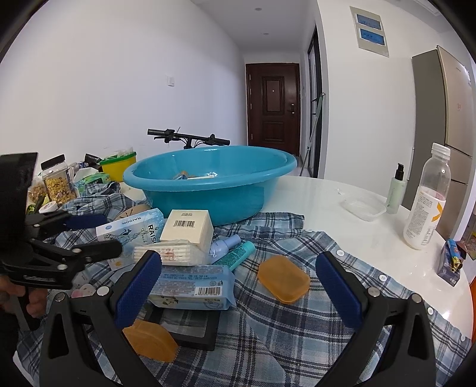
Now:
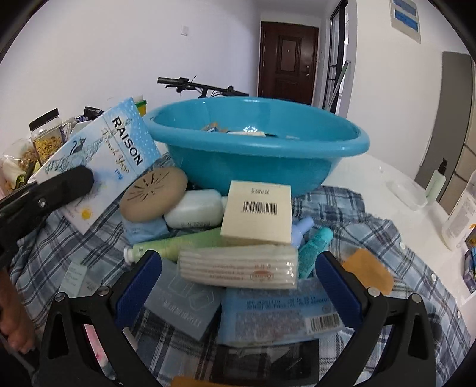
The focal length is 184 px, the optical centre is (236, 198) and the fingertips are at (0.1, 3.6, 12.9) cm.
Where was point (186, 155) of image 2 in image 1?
[154, 197]
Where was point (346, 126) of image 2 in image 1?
[281, 157]
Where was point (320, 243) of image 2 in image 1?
[239, 251]
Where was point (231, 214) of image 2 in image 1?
[166, 228]
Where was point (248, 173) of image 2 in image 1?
[191, 205]
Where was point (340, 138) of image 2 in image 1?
[273, 167]
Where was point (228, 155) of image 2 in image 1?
[176, 193]
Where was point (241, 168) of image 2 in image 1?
[186, 202]
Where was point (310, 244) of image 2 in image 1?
[232, 252]
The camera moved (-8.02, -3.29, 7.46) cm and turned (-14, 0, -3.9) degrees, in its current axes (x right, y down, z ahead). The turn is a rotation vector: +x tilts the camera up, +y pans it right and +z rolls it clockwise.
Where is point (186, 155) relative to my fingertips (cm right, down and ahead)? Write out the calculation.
Same point in image 1: (154, 197)
Lens distortion: too large to triangulate
Estimated depth ≈ 18.3 cm
Right of the camera ≈ -5.3 cm
Down from the camera ≈ -4.5 cm
From the fingertips = (right, down, depth) − fingertips = (-5.3, -4.5, 18.3) − (0.1, 3.6, 12.9) = (-5.4, -8.1, 5.4) cm
Between the fingers? no
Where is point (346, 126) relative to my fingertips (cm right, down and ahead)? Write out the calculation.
Same point in image 1: (281, 157)
Lens distortion: too large to triangulate
Estimated depth ≈ 24.7 cm
Right of the camera ≈ 18.2 cm
Down from the camera ≈ -12.0 cm
From the fingertips = (right, down, depth) − fingertips = (18.2, -12.0, 24.7) − (0.1, 3.6, 12.9) = (18.1, -15.6, 11.8) cm
Between the fingers? no
